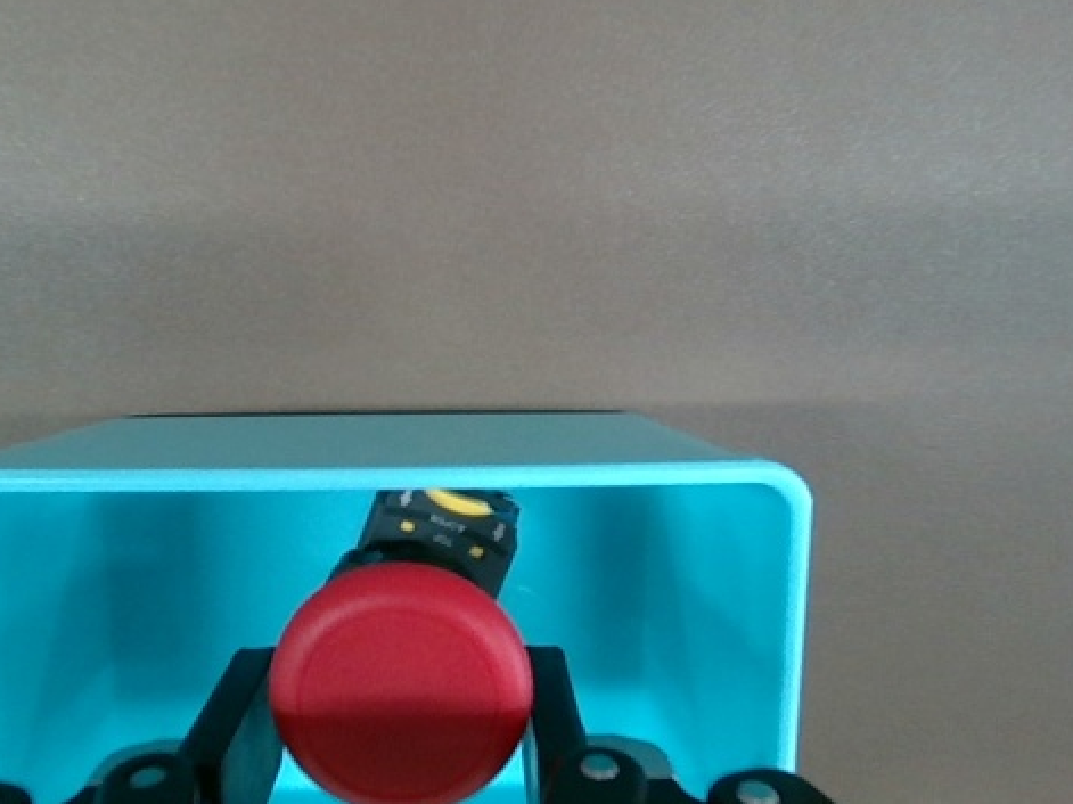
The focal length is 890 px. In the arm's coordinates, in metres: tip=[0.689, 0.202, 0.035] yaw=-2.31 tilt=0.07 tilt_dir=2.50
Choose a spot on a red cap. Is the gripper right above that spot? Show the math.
Red cap: at (399, 670)
Where the gripper would land: (400, 696)
Error right in the image ≈ 0.002 m
Error up in the image ≈ 0.021 m
Image right, in the arm's axes = (cos(yaw), sin(yaw)) = (cos(-2.31), sin(-2.31)) = (-0.674, -0.739)
Image up, in the arm's axes = (-sin(yaw), cos(yaw)) = (0.739, -0.674)
Move = error right * image right + error up * image up = 0.002 * (-0.674, -0.739) + 0.021 * (0.739, -0.674) = (0.014, -0.016) m
Target = tip + move = (0.689, 0.202) + (0.014, -0.016) = (0.703, 0.186) m
Distance to move = sqrt(0.014^2 + (-0.016)^2) = 0.021 m
Lined up (within 0.02 m)? 0.021 >= 0.02, so no
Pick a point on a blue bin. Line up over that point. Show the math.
Blue bin: at (67, 586)
Where the gripper would land: (400, 696)
Error right in the image ≈ -0.074 m
Error up in the image ≈ 0.011 m
Image right, in the arm's axes = (cos(yaw), sin(yaw)) = (cos(-2.31), sin(-2.31)) = (-0.674, -0.739)
Image up, in the arm's axes = (-sin(yaw), cos(yaw)) = (0.739, -0.674)
Move = error right * image right + error up * image up = -0.074 * (-0.674, -0.739) + 0.011 * (0.739, -0.674) = (0.058, 0.047) m
Target = tip + move = (0.689, 0.202) + (0.058, 0.047) = (0.747, 0.249) m
Distance to move = sqrt(0.058^2 + 0.047^2) = 0.075 m
Lined up to begin with (within 0.02 m)? 0.075 >= 0.02, so no
